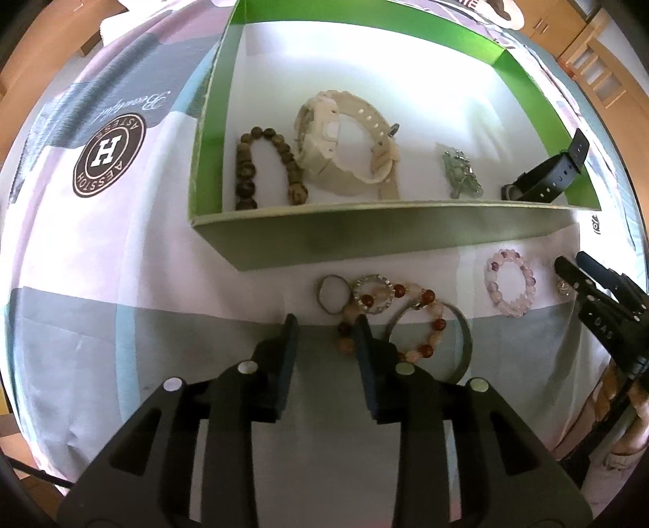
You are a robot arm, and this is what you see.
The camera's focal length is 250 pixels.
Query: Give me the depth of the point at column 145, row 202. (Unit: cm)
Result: Approx. 11.8 cm
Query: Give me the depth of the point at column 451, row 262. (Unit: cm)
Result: Approx. 14.7 cm
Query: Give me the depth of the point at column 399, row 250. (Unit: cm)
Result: Approx. 13.2 cm
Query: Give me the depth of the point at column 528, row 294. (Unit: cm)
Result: Approx. 15.3 cm
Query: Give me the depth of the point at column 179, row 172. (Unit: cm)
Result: Approx. 13.1 cm
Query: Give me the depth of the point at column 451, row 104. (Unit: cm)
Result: Approx. 18.8 cm
